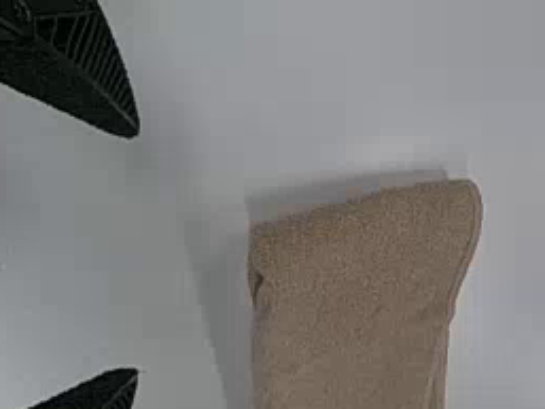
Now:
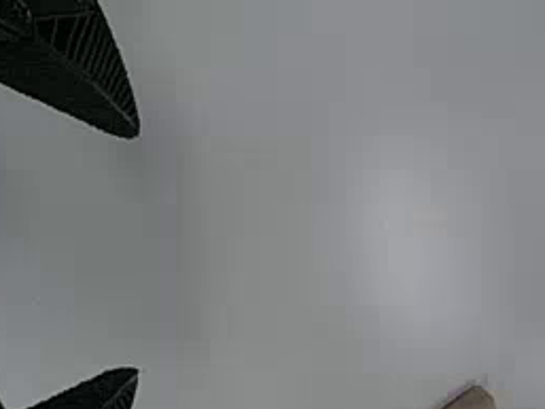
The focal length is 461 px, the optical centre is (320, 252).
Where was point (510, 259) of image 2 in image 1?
[491, 259]
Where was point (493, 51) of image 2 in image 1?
[460, 43]
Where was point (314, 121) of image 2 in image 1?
[266, 122]
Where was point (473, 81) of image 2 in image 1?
[441, 75]
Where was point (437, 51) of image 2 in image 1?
[399, 44]
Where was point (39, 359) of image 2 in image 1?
out of view
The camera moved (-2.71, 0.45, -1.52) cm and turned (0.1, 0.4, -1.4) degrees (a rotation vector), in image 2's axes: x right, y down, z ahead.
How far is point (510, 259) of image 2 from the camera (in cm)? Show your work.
In image 1: (491, 259)
Lens distortion: small
Corrected for the turn = (491, 259) rotated by (-0.1, -0.4, 1.4) degrees = (487, 264)
Shift in x = 487 - 510 = -23 px
Pixels from centre = 487 - 320 = 167 px
Depth = (focal length · move right - pixels from centre · move ahead) / shift = (461 · (-2.71) - 167 · (-1.52)) / (-23) = (-1249.31 - (-253.84)) / (-23) = -995.47 / (-23) = 43.3 cm
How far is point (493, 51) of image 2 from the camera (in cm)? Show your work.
In image 1: (460, 43)
Lens distortion: small
Corrected for the turn = (460, 43) rotated by (-0.1, -0.4, 1.4) degrees = (461, 48)
Shift in x = 461 - 493 = -32 px
Pixels from centre = 461 - 320 = 141 px
Depth = (focal length · move right - pixels from centre · move ahead) / shift = (461 · (-2.71) - 141 · (-1.52)) / (-32) = (-1249.31 - (-214.32)) / (-32) = -1034.99 / (-32) = 32.3 cm
